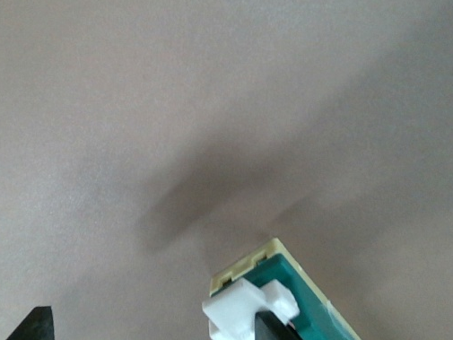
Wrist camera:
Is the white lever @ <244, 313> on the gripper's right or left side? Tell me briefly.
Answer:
In this image, the white lever @ <244, 313> sits on the gripper's right.
